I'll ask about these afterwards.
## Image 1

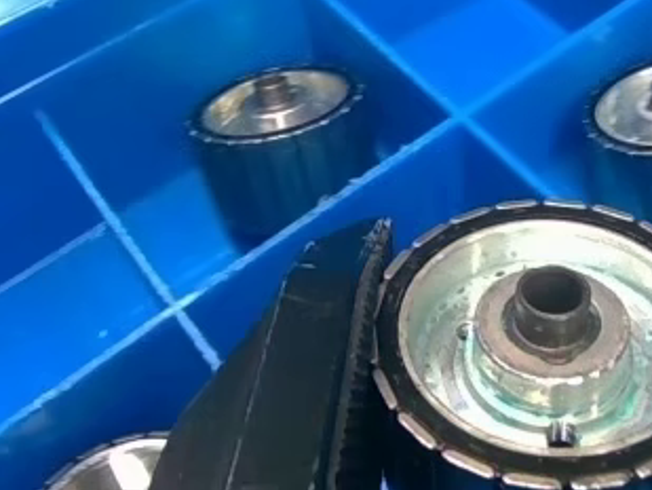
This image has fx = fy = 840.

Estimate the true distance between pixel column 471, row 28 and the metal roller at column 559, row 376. 14.5 cm
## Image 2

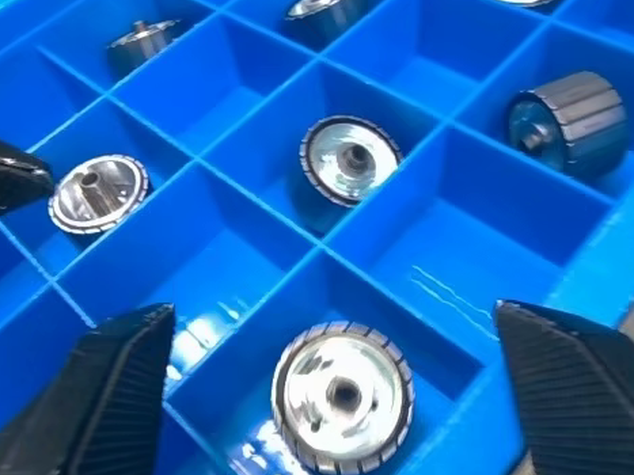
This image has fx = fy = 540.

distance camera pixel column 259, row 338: 15.2 cm
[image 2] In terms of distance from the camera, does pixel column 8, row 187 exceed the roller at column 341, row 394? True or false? false
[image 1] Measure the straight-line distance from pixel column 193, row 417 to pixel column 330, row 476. 1.3 cm
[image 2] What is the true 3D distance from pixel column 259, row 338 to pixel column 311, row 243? 3.1 cm
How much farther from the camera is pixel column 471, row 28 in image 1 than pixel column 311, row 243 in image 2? 4.4 cm
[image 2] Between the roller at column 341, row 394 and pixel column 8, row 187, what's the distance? 9.7 cm
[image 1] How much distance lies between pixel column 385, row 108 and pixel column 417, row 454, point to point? 10.4 cm
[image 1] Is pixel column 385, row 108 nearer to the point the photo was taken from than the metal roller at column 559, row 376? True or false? false
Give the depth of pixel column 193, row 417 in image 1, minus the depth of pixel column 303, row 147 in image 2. -11.5 cm
